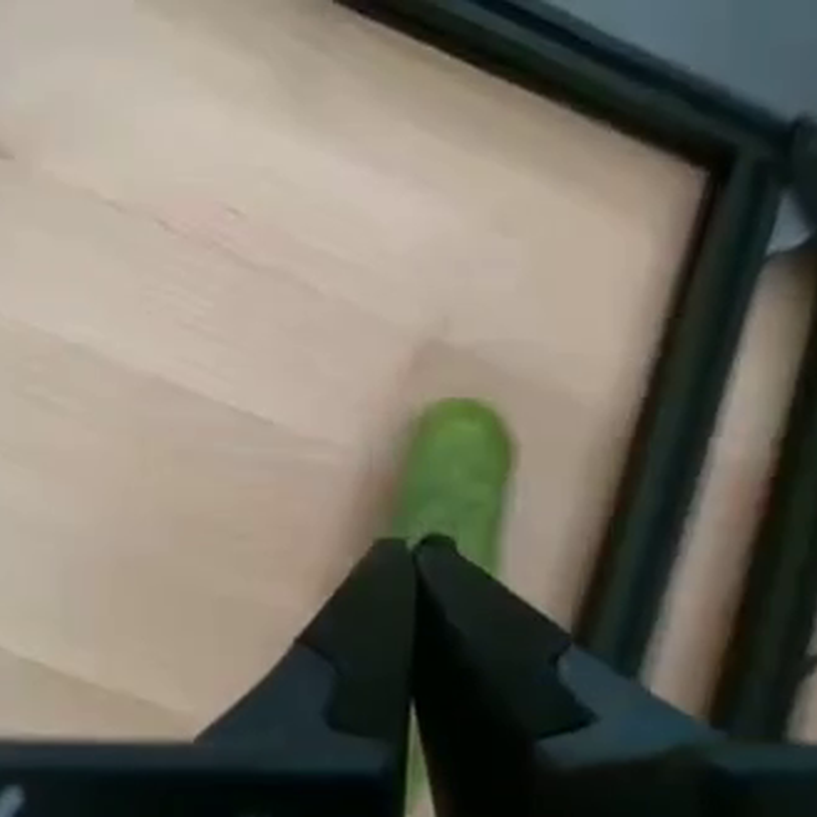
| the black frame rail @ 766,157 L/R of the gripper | Right |
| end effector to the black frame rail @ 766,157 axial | 20.3 cm |
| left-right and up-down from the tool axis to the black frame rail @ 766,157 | Right 14.2 cm, up 5.1 cm |
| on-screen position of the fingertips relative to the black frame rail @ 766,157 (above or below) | Below |
